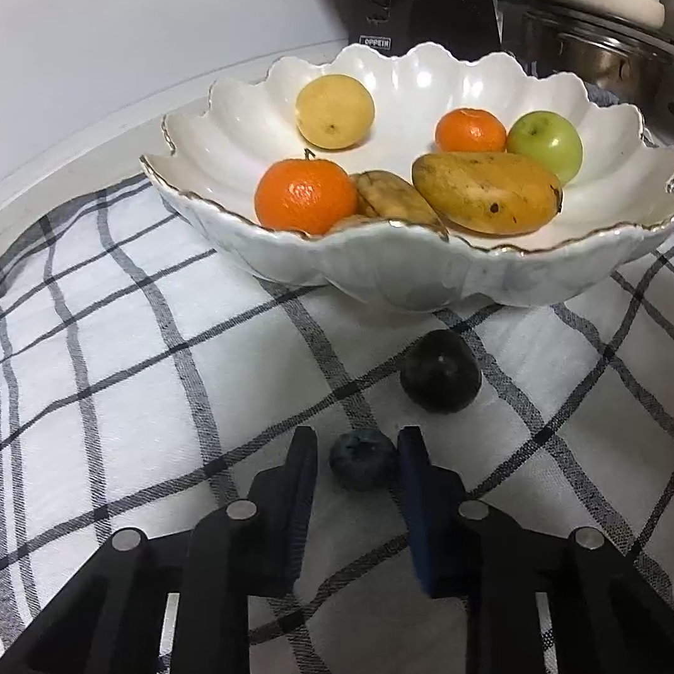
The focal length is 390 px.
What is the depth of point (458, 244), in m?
0.090
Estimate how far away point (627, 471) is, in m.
0.114
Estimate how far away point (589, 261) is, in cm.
9.6
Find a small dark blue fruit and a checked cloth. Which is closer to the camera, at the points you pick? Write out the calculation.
Small dark blue fruit: pixel (362, 459), depth ≈ 11.4 cm
Checked cloth: pixel (120, 364), depth ≈ 16.1 cm
Compare the depths: 11.4 < 16.1
Answer: small dark blue fruit
